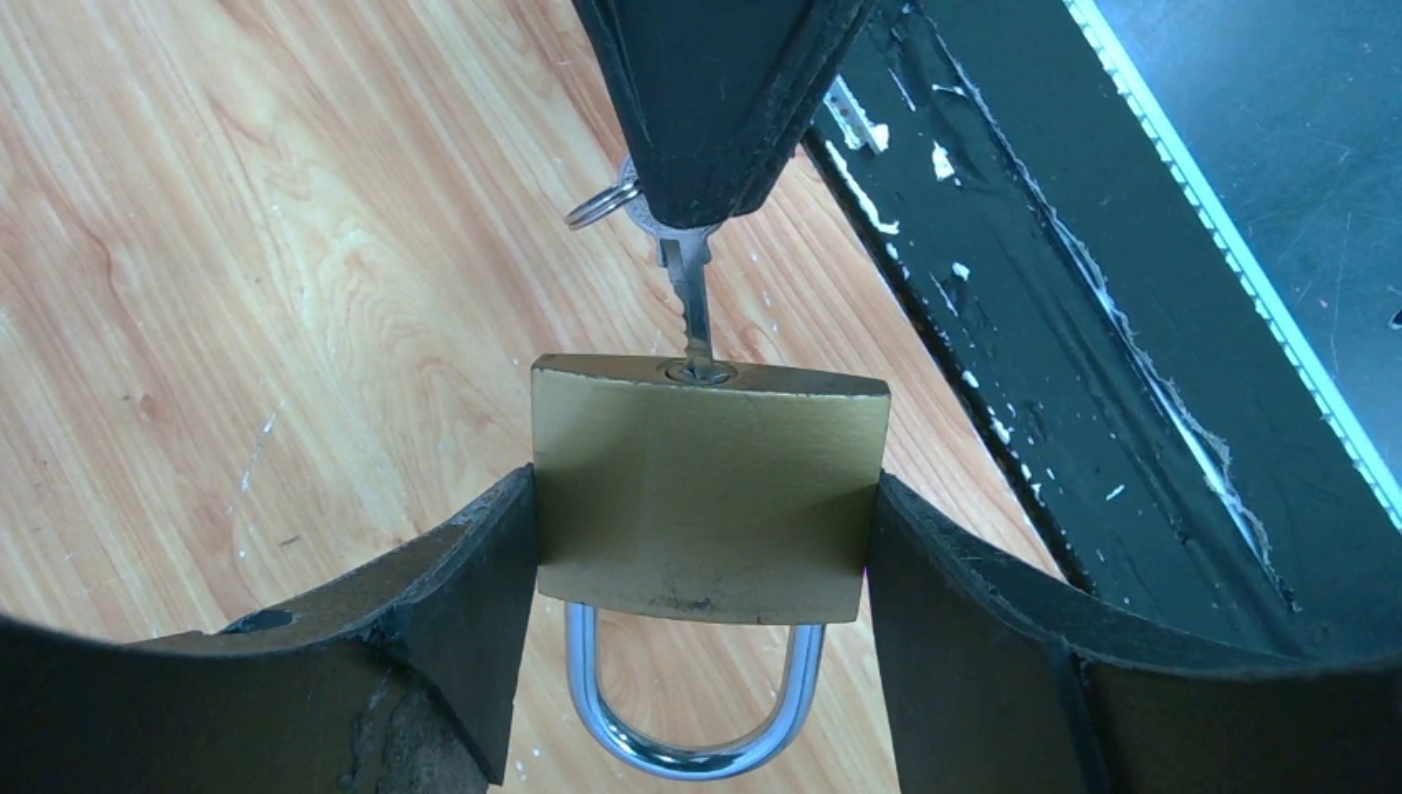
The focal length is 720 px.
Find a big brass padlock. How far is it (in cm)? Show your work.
Pixel: (708, 478)
Edges: (535, 480), (874, 502)
Apparent size = sqrt((874 - 535)^2 + (502 - 480)^2) = 340 px
Physical size ≈ 6.4 cm
Depth = focal length * physical size / apparent size = 720 * 6.4 / 340 = 13.6 cm
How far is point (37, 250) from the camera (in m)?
0.261
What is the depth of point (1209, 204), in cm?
28.6
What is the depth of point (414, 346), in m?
0.266
